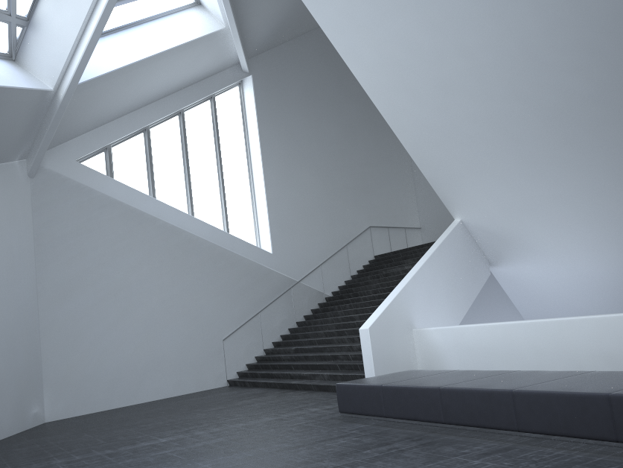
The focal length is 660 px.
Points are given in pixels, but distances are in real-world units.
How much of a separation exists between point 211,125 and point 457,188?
819 centimetres

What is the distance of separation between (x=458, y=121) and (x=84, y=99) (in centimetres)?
853

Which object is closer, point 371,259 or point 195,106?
point 195,106

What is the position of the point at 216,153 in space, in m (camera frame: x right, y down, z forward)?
(-2.93, -2.51, 20.37)

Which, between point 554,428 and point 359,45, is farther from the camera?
point 359,45

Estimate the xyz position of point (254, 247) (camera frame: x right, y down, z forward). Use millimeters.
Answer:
(-1727, 418, 20094)

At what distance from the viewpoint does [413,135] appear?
15384 millimetres

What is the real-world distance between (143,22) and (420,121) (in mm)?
7594

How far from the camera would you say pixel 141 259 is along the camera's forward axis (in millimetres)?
17082

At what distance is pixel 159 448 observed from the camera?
9480 millimetres

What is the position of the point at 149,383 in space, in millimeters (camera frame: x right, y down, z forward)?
(-4085, 3771, 16643)

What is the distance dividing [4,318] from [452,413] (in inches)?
374

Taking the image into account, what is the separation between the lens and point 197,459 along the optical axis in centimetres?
832

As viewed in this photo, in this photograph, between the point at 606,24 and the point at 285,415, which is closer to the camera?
the point at 606,24

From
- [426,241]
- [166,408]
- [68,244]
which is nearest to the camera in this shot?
[166,408]

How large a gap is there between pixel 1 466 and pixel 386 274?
13510 millimetres

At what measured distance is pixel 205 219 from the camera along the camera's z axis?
1965cm

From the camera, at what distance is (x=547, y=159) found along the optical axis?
43.3ft

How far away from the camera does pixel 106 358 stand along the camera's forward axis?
15.9 m

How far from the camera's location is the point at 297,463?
293 inches

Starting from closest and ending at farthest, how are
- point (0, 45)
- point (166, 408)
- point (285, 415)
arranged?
point (285, 415)
point (0, 45)
point (166, 408)

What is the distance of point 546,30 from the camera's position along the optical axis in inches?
405

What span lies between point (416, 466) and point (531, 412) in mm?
1346
